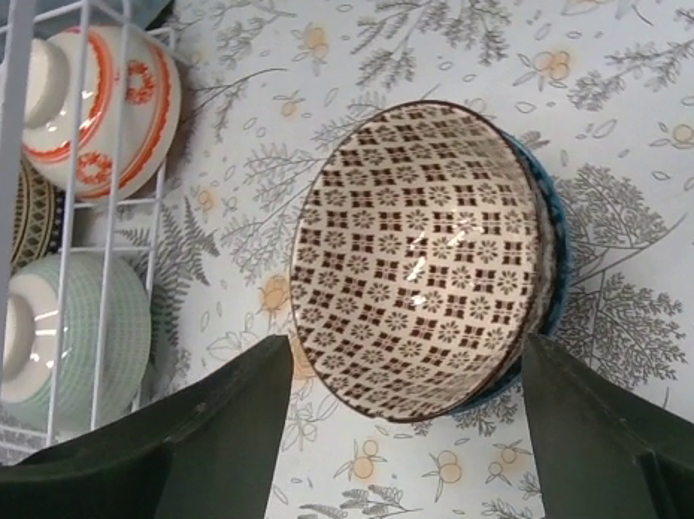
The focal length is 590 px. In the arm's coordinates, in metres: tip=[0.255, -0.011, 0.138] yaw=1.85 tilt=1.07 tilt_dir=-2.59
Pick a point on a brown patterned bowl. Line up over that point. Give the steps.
Brown patterned bowl: pixel (421, 278)
Spot straight below the gripper: (537, 349)
Offset right in the picture ~ -0.046 m
Offset up in the picture ~ 0.032 m
Picture right, in the arm's axes = (cos(yaw), sin(yaw)) = (cos(1.85), sin(1.85)) = (-0.276, 0.961)
Picture up, in the arm's axes = (-sin(yaw), cos(yaw)) = (-0.961, -0.276)
Move = offset right * picture right + offset up * picture up = -0.046 * (-0.276, 0.961) + 0.032 * (-0.961, -0.276) = (-0.018, -0.053) m
New position = tip + move = (0.255, -0.011) + (-0.018, -0.053) = (0.237, -0.064) m
Length of the move = sqrt((-0.018)**2 + (-0.053)**2) = 0.056 m
Lined up before moving (within 0.02 m)? 0.056 >= 0.02, so no
